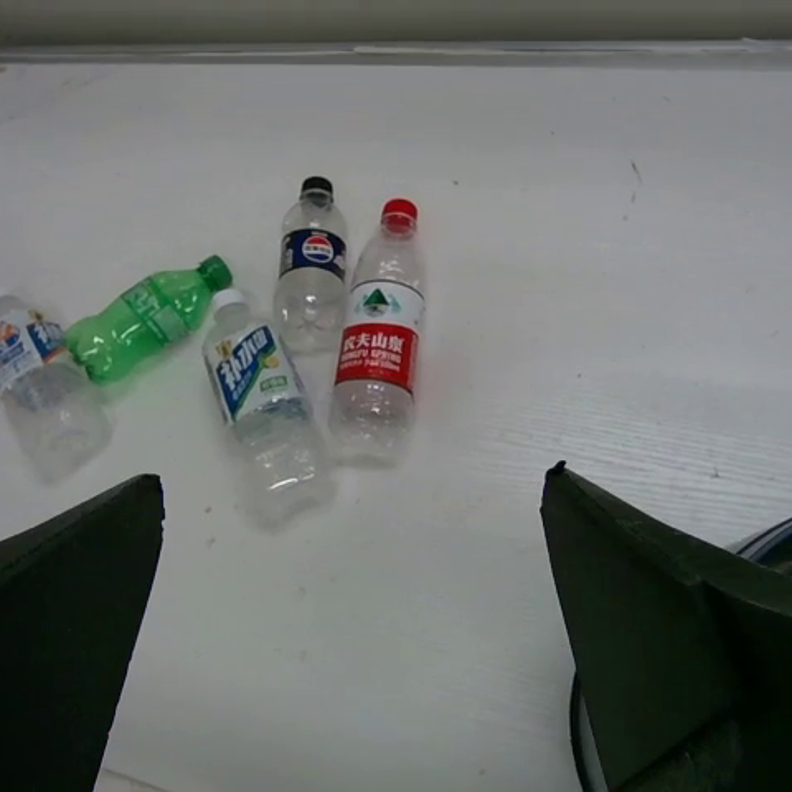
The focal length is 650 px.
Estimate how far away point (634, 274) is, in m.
0.54
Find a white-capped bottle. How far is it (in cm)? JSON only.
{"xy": [50, 400], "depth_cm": 56.5}
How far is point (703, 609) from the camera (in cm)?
7.6
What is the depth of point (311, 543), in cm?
51.8
